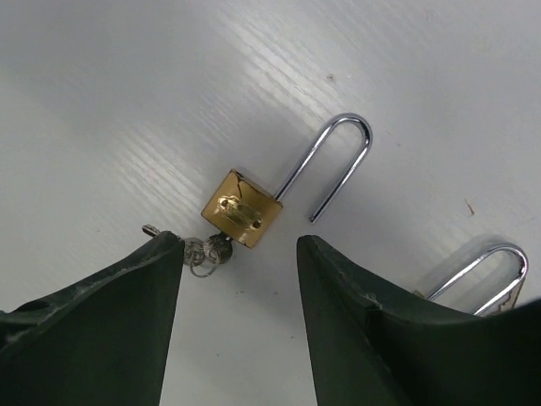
**Does the key near (208, 250) appear on the left or right relative to the tool tip?**
left

**What distance is the brass padlock near (245, 209) from the robot's fingertips? Round it.**
3 cm

**Depth to the key near (208, 250), please. Round it.**
19 cm

